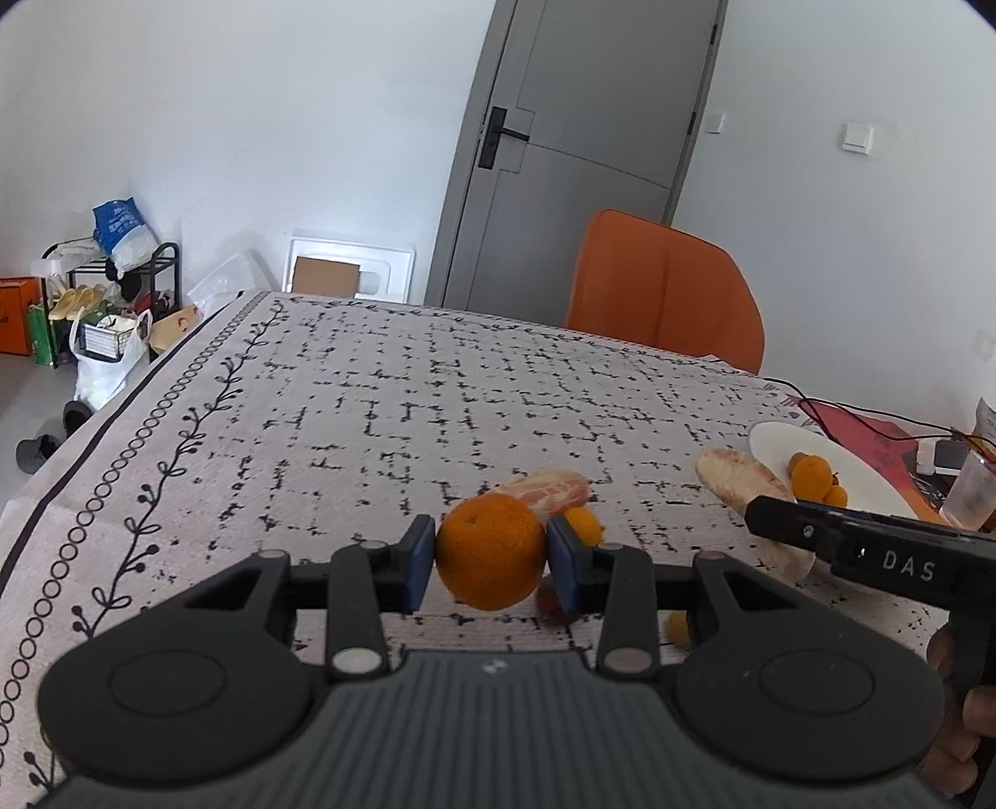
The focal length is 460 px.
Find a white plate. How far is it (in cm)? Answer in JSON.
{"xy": [776, 442], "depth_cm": 34.5}
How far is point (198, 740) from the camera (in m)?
0.037
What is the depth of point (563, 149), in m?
1.469
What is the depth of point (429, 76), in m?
1.266
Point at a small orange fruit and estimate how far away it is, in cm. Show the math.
Pixel: (489, 543)
Opposite edges: (467, 500), (514, 603)
Span in the image = sqrt((514 - 467)^2 + (603 - 500)^2) = 113 px
True span: about 3.4 cm
Distance = focal length * true span / span in the image = 460 * 3.4 / 113 = 13.8 cm
